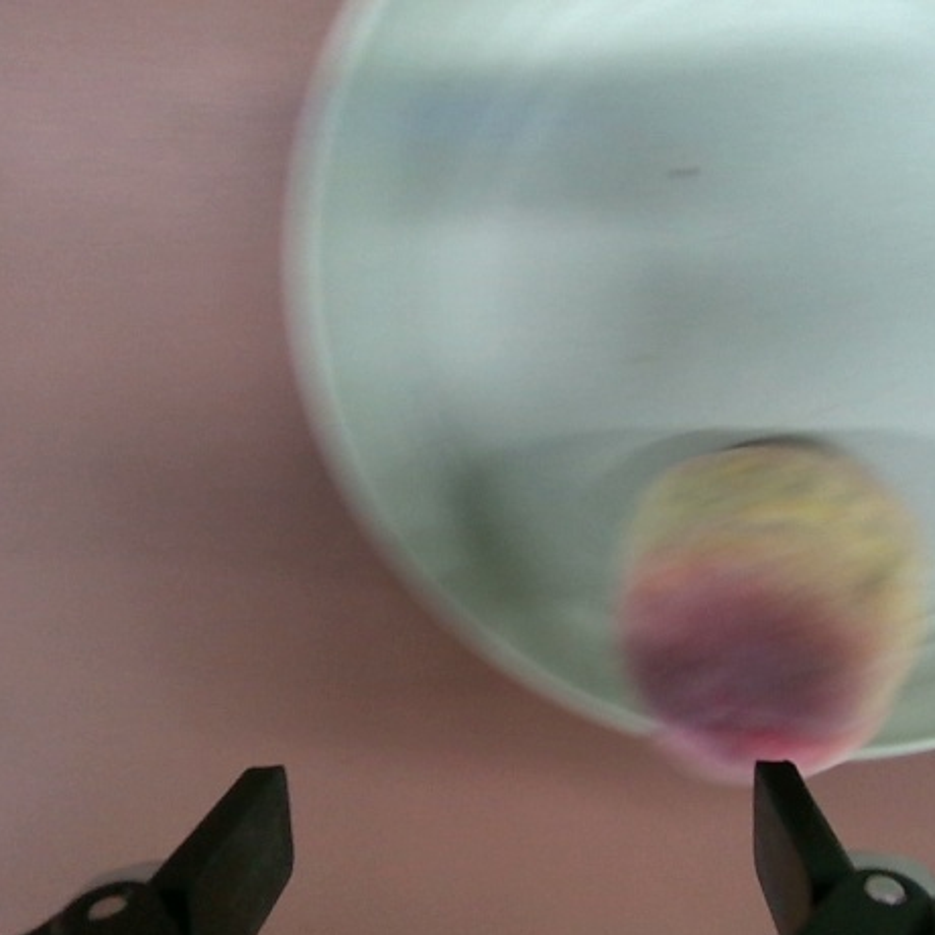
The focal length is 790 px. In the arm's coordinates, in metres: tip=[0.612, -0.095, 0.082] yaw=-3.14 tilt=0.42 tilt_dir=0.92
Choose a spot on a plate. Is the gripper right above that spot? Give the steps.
Plate: pixel (606, 242)
Spot straight below the gripper: (601, 590)
Error right in the picture: about 0.001 m
Error up in the picture: about 0.097 m
Picture right, in the arm's axes = (cos(yaw), sin(yaw)) = (cos(-3.14), sin(-3.14)) = (-1.000, -0.002)
Picture up, in the arm's axes = (-sin(yaw), cos(yaw)) = (0.002, -1.000)
Move = error right * picture right + error up * picture up = 0.001 * (-1.000, -0.002) + 0.097 * (0.002, -1.000) = (-0.001, -0.097) m
Goal = tip + move = (0.612, -0.095) + (-0.001, -0.097) = (0.611, -0.192) m
Distance to move = sqrt((-0.001)^2 + (-0.097)^2) = 0.097 m
Lined up (within 0.02 m)? 0.097 >= 0.02, so no
